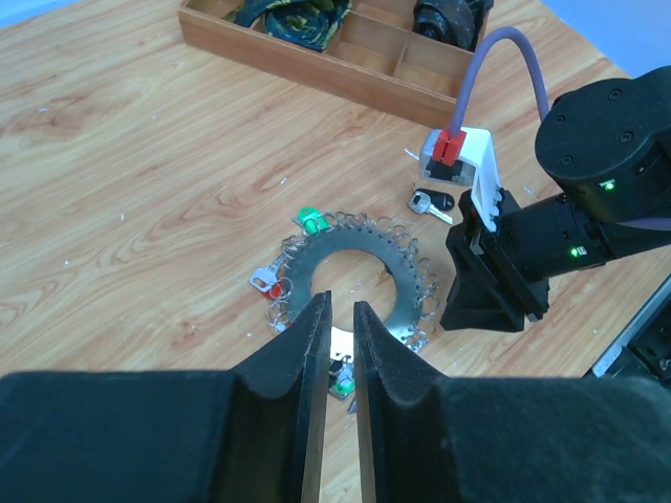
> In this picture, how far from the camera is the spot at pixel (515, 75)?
Close to 560 mm.
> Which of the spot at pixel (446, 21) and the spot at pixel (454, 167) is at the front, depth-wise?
The spot at pixel (454, 167) is closer.
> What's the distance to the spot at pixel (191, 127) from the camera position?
About 456 mm from the camera.
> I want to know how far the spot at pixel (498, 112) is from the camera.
Estimated at 529 mm.
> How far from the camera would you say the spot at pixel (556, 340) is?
I'd say 418 mm.
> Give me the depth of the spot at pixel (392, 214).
It's roughly 448 mm from the lens.
